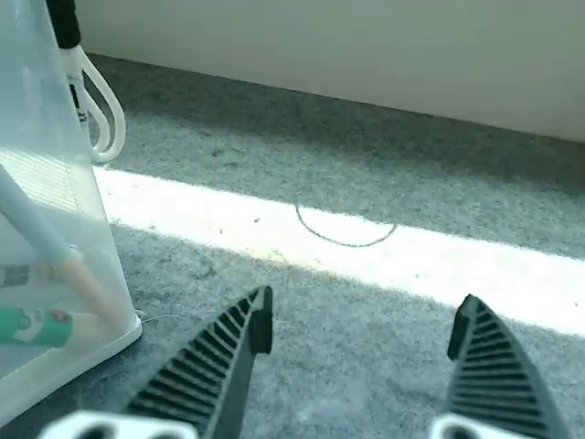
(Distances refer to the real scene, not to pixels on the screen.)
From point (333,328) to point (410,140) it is 23.6 cm.
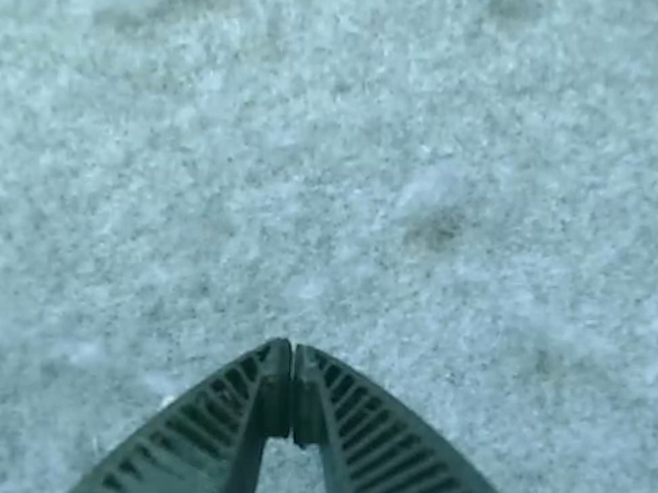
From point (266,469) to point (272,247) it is 4.9 cm.
